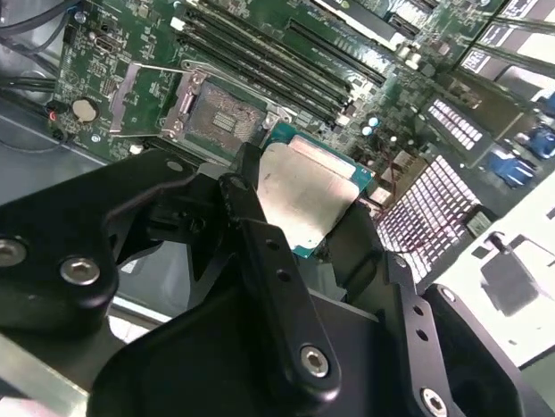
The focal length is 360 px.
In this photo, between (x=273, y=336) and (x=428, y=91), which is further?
(x=428, y=91)

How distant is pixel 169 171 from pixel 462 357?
9.9 cm

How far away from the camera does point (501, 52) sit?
243mm

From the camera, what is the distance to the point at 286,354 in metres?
0.062

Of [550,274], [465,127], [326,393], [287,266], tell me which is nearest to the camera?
[326,393]

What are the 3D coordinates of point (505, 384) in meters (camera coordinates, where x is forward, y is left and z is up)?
(0.088, -0.057, -0.044)

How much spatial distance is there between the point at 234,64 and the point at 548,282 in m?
0.444

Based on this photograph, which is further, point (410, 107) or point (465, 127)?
point (410, 107)

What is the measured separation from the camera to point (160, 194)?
9.7 centimetres

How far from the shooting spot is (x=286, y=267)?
0.084 meters

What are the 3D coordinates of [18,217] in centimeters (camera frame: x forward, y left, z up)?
(6.6, 4.9, -0.2)

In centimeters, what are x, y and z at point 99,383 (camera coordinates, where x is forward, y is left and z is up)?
(5.4, 2.8, -2.7)

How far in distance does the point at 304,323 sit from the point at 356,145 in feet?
0.897

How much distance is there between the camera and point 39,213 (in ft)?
0.226

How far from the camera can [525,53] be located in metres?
0.279

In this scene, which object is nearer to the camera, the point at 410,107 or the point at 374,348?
the point at 374,348

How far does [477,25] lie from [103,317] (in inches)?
12.57

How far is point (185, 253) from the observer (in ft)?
0.992

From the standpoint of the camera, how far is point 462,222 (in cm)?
21.3

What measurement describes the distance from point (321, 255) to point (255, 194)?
0.290 metres

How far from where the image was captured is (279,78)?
29.3 centimetres

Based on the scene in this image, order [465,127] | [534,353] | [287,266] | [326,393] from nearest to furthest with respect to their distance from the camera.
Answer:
[326,393]
[287,266]
[465,127]
[534,353]

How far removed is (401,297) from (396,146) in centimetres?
24.6
